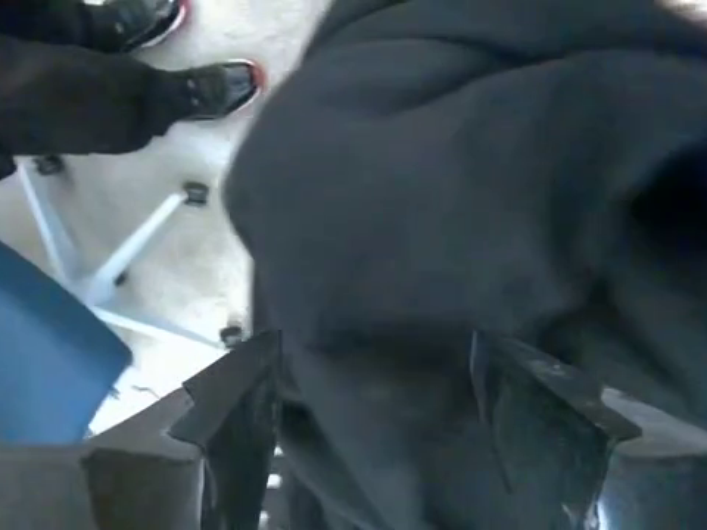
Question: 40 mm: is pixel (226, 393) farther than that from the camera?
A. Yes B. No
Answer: A. Yes

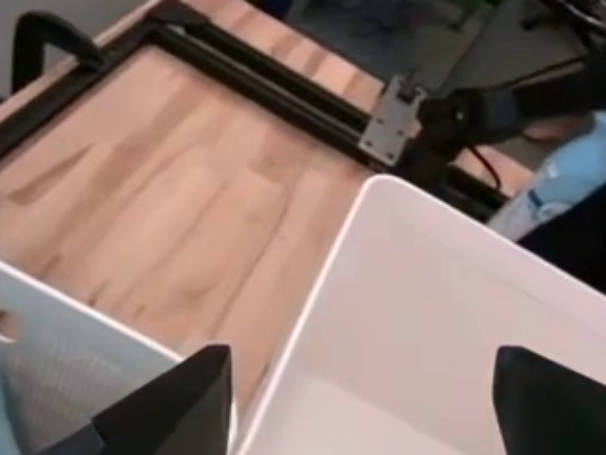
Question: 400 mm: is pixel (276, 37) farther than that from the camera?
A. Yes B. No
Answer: A. Yes

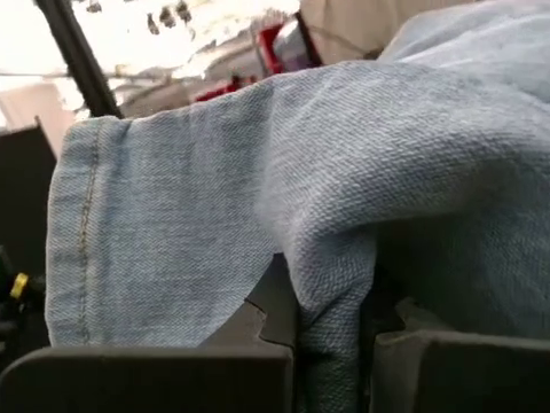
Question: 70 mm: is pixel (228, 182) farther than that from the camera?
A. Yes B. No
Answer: A. Yes

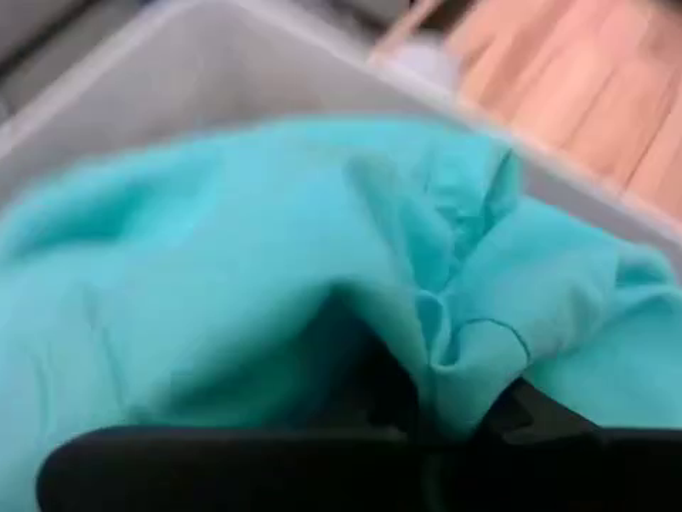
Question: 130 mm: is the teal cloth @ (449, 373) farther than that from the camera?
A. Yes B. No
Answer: B. No

